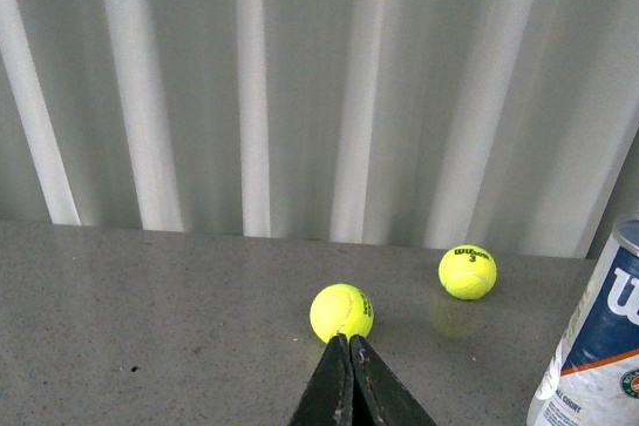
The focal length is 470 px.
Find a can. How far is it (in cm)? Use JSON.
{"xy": [610, 347], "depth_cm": 31.8}
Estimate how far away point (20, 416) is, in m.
0.404
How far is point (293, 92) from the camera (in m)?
0.593
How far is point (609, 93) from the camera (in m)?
0.571
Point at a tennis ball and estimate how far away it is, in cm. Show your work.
Pixel: (342, 312)
Endpoints: (310, 316), (372, 306)
Apparent size = √((372 − 310)² + (316 − 306)²) = 63 px
Actual size ≈ 6.5 cm
Depth = focal length × actual size ÷ apparent size = 470 × 6.5 ÷ 63 = 48.5 cm
